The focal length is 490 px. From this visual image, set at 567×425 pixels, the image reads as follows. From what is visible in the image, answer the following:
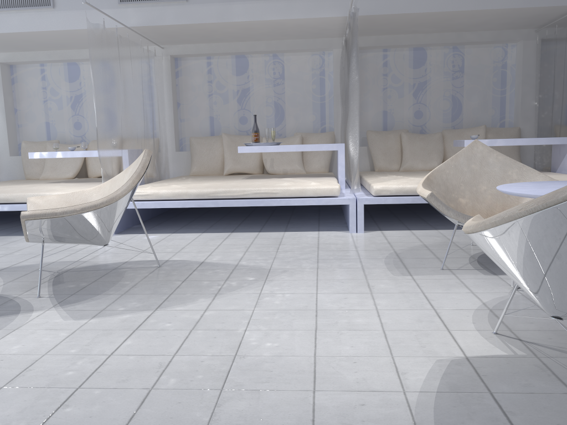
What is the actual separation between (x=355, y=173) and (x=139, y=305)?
2297 mm

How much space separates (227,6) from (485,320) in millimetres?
4083

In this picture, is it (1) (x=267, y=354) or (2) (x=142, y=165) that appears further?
(2) (x=142, y=165)

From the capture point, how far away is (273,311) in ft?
7.43

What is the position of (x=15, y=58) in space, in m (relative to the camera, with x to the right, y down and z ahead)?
(-3.38, -1.94, 6.19)

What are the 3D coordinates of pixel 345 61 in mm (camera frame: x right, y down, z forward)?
(618, -1503, 4873)

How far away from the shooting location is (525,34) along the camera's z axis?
570cm

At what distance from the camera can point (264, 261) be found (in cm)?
324

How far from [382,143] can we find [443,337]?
13.9 feet

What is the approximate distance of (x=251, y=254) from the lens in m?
3.46

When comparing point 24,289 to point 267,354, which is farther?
point 24,289

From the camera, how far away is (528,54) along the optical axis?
573 cm

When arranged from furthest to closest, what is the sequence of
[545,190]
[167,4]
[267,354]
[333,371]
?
[167,4]
[545,190]
[267,354]
[333,371]

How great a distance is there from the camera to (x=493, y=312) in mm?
2175

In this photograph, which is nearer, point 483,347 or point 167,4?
point 483,347

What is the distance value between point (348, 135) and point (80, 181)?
3.20 m

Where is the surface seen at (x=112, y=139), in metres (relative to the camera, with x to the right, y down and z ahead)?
(-1.57, -0.67, 4.52)

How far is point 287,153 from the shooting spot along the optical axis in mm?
5906

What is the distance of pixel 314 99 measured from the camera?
6.18m

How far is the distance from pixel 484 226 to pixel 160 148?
498cm

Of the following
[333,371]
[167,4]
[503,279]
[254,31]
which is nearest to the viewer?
[333,371]

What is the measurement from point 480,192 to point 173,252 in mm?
2189

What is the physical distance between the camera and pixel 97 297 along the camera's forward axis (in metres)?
2.56
